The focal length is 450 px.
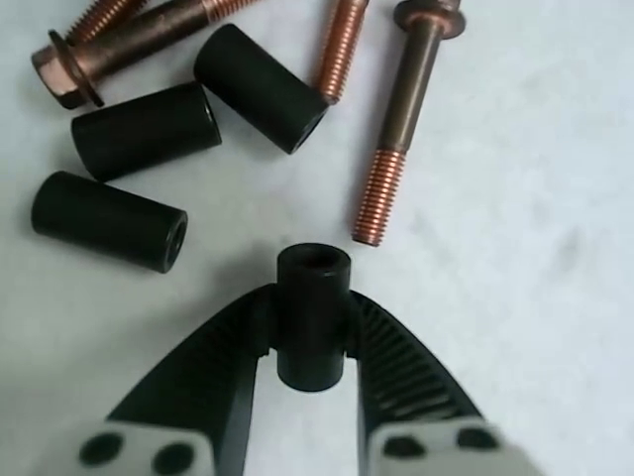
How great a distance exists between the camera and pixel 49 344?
0.125m

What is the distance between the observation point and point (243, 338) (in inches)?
4.17

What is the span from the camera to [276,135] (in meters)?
0.121

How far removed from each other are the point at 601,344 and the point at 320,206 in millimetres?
100

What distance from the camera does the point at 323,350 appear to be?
0.117 metres

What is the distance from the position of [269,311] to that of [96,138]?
62 mm

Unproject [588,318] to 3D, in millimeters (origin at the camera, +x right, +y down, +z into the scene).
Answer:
(83, 26, 143)

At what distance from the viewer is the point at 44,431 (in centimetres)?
12.4

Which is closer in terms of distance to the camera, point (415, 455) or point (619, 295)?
point (415, 455)

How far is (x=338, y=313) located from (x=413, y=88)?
0.220ft

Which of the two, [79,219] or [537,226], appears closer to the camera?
[79,219]

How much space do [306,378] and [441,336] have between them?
4.5 centimetres

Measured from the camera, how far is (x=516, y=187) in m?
0.141

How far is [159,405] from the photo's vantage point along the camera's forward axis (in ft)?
0.273

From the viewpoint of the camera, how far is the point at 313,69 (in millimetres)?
134

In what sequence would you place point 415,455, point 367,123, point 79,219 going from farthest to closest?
point 367,123 > point 79,219 > point 415,455

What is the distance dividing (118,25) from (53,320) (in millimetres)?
83

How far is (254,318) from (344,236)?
1.51 inches

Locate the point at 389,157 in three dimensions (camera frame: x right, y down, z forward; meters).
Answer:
(0.018, -0.023, 0.129)

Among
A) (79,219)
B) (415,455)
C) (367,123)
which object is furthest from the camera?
(367,123)

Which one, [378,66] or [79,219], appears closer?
[79,219]

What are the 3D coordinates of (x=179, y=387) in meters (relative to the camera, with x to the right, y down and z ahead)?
(-0.029, 0.029, 0.089)

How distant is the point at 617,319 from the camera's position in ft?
0.471
